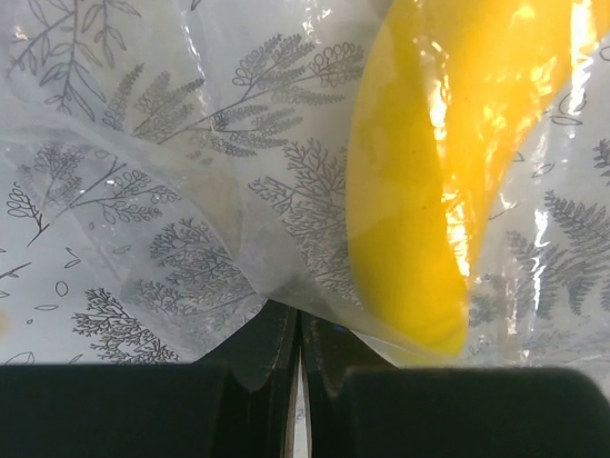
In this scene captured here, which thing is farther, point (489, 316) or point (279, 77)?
point (489, 316)

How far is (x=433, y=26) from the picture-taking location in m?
0.098

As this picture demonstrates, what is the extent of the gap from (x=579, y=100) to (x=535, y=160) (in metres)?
0.020

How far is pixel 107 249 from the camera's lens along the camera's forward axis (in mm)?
136

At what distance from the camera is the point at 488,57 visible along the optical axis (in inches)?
4.05

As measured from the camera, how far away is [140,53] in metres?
0.100

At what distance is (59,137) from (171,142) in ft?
0.092

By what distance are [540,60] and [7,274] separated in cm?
16.6

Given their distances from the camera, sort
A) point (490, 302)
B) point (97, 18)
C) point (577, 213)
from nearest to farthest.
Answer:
1. point (97, 18)
2. point (577, 213)
3. point (490, 302)

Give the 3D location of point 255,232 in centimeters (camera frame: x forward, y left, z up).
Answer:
(13.8, 1.6, -0.1)

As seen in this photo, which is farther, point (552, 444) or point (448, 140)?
point (448, 140)

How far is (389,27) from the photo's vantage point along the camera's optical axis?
99 millimetres

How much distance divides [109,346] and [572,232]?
0.176 metres

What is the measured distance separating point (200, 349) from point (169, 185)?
0.262ft

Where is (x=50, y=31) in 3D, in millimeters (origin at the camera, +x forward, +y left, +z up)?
(95, 56, 43)

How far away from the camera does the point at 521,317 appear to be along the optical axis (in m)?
0.181

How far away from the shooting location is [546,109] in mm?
118

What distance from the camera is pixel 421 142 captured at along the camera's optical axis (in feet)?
0.365

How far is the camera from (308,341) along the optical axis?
0.297 ft

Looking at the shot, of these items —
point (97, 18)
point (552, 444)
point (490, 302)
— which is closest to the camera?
point (552, 444)

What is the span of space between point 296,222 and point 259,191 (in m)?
0.016

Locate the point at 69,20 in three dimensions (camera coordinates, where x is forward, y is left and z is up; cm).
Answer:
(9.4, 5.1, 4.5)
